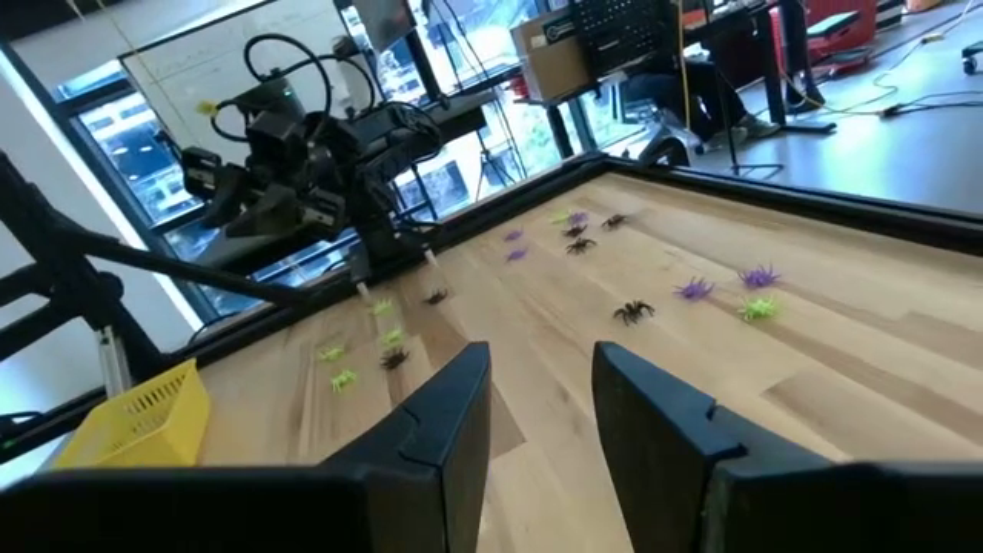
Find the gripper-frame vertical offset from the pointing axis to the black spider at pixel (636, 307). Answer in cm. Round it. down 12 centimetres
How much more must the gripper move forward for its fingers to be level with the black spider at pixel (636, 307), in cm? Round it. approximately 30 centimetres
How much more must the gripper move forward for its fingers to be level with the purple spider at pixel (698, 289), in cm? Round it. approximately 29 centimetres
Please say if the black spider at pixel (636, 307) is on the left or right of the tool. right
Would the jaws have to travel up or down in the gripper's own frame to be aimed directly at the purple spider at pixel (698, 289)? down
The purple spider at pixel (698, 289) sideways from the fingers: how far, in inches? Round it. right 6 inches
